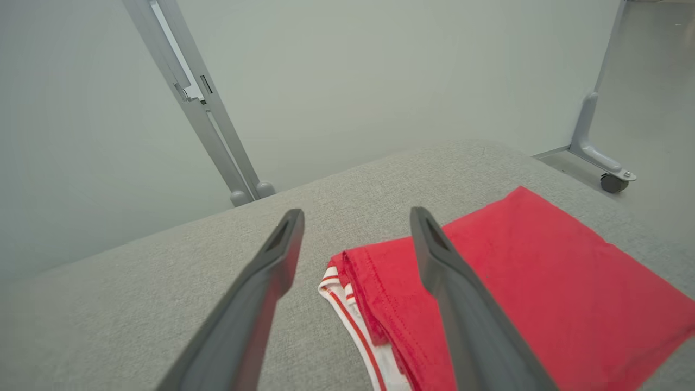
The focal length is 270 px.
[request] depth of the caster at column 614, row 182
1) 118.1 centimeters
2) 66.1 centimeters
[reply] 2
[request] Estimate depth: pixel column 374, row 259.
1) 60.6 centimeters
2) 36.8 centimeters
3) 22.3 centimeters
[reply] 3
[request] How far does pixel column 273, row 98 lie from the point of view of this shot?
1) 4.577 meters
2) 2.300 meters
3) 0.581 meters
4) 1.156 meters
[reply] 3
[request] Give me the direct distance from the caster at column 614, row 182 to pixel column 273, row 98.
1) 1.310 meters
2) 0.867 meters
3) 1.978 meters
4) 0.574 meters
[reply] 2
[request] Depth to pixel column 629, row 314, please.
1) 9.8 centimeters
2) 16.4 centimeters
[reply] 2
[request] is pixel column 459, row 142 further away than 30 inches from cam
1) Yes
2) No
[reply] 2
